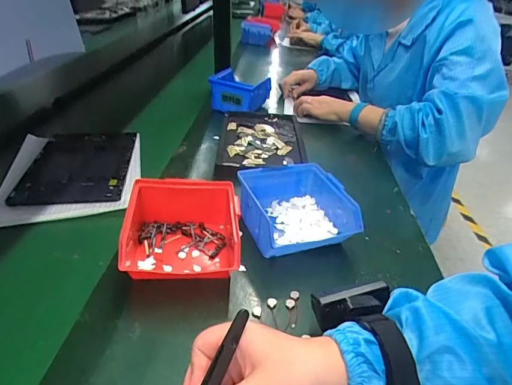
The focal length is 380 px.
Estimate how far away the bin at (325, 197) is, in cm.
49.5
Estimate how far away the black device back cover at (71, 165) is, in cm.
63.7
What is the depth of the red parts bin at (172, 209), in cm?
44.0
